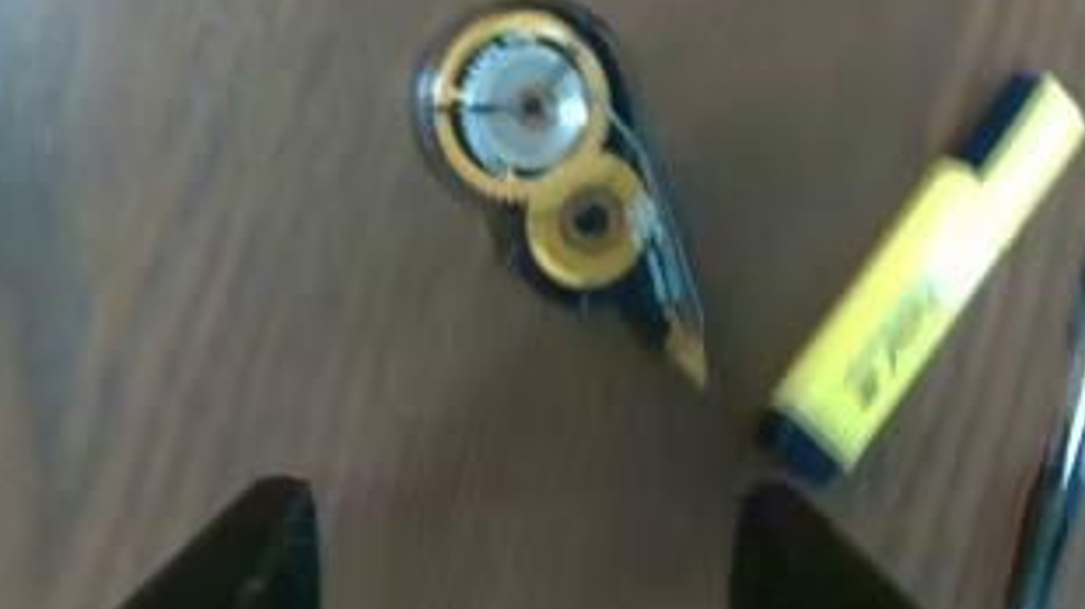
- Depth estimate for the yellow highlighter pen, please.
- Roughly 271 millimetres
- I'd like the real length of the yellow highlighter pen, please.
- Roughly 118 millimetres
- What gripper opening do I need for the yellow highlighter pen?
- Roughly 25 millimetres
